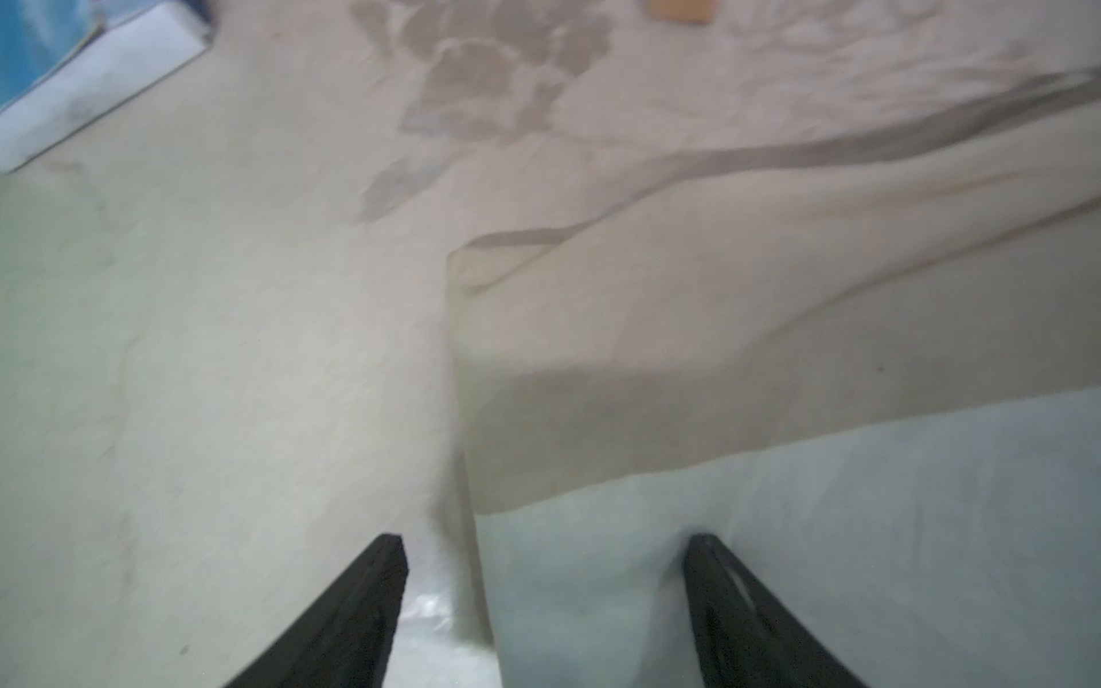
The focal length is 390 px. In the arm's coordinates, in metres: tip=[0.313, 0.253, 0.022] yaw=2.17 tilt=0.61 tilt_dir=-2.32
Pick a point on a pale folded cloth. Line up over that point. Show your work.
Pale folded cloth: at (834, 535)
Spot straight below the gripper: (551, 547)
Offset right in the image ~ 0.071 m
Offset up in the image ~ 0.006 m
Image right, in the arm's axes = (cos(yaw), sin(yaw)) = (cos(2.17), sin(2.17)) = (-0.564, 0.826)
Image up, in the arm's axes = (-sin(yaw), cos(yaw)) = (-0.826, -0.564)
Move = offset right * image right + offset up * image up = 0.071 * (-0.564, 0.826) + 0.006 * (-0.826, -0.564) = (-0.045, 0.055) m
Target = tip + move = (0.313, 0.253) + (-0.045, 0.055) = (0.268, 0.308) m
Length of the move = sqrt((-0.045)**2 + 0.055**2) = 0.071 m
Lined up before moving (within 0.02 m)? 0.071 >= 0.02, so no
